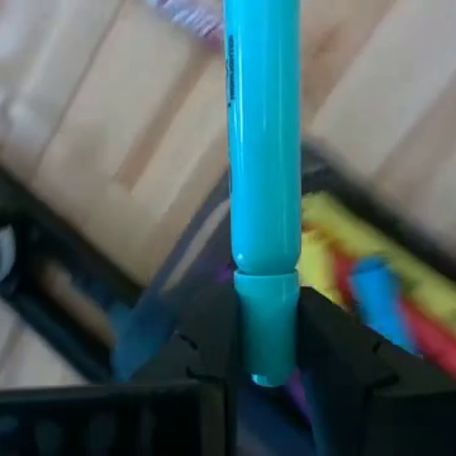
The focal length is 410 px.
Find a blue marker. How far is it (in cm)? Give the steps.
Location: (262, 52)
Edges: (230, 193), (299, 192)
Apparent span = sqrt((299 - 230)^2 + (193 - 192)^2) = 69 px
Actual span: about 1.4 cm
Depth = focal length * actual span / apparent span = 410 * 1.4 / 69 = 8.3 cm
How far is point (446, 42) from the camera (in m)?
0.20
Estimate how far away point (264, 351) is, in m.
0.09
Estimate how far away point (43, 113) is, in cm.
27.8
